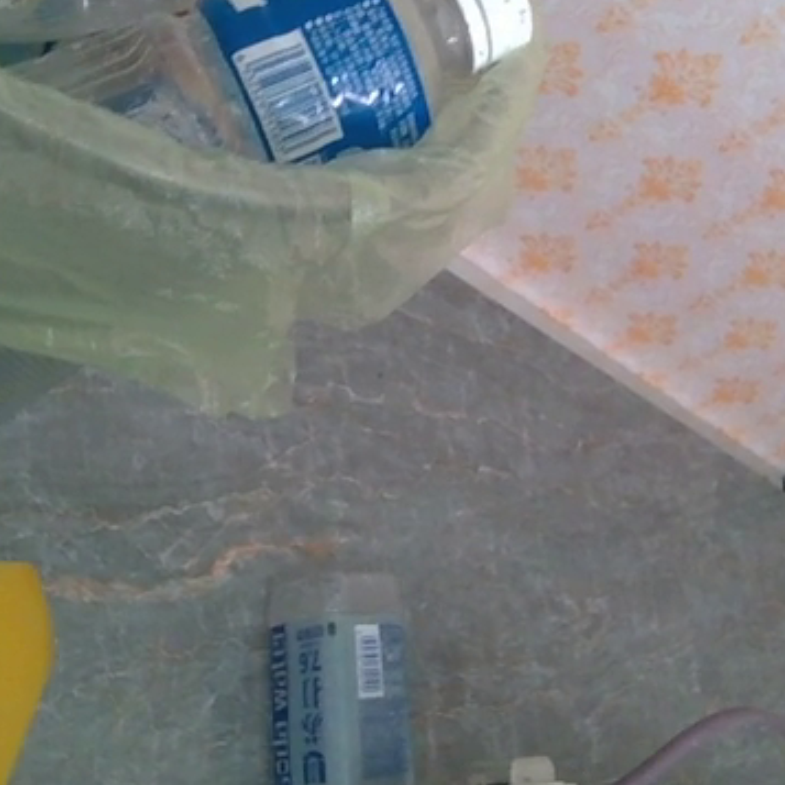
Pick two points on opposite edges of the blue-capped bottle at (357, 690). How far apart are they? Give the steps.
Actual size ≈ 6.7 cm
Opposite edges: (271, 690), (407, 690)
Size in pixels = 407 - 271 = 136 px
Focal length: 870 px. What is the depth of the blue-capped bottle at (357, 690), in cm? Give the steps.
Distance from the camera = focal length · actual size / size in pixels = 870 · 6.7 / 136 = 42.9 cm
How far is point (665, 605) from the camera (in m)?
0.699
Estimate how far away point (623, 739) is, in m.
0.599
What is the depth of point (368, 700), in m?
0.408
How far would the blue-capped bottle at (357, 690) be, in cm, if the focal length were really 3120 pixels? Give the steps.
Distance from the camera = focal length · actual size / size in pixels = 3120 · 6.7 / 136 = 153.7 cm
